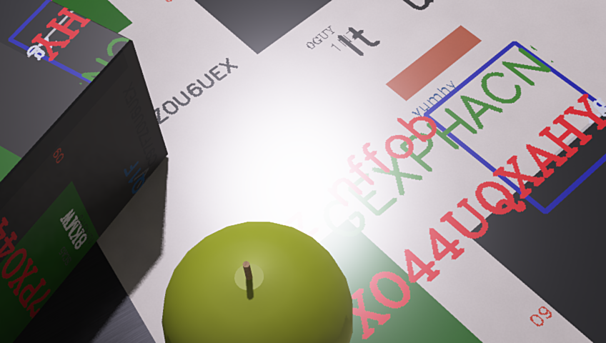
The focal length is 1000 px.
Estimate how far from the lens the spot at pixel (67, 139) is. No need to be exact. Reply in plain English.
Roughly 40 centimeters from the viewpoint.
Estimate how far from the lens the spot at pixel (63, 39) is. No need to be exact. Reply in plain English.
Roughly 41 centimeters from the viewpoint.
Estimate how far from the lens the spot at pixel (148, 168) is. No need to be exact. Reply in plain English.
Roughly 46 centimeters from the viewpoint.
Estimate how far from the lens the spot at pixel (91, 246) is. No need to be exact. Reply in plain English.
Roughly 45 centimeters from the viewpoint.
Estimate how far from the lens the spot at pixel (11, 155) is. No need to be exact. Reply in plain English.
Roughly 38 centimeters from the viewpoint.
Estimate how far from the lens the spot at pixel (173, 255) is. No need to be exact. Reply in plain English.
Roughly 45 centimeters from the viewpoint.
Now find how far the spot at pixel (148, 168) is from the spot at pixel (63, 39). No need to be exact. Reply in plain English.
8 centimeters
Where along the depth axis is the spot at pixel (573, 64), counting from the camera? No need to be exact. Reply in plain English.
Around 49 centimeters.
